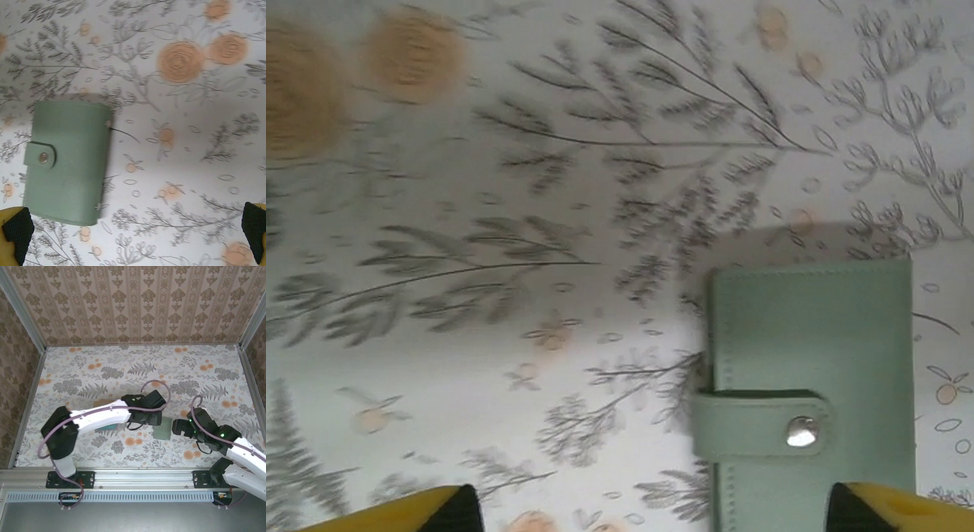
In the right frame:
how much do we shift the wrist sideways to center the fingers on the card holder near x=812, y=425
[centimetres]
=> From here, 5.1 centimetres right.
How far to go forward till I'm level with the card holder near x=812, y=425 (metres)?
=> Approximately 0.062 metres.
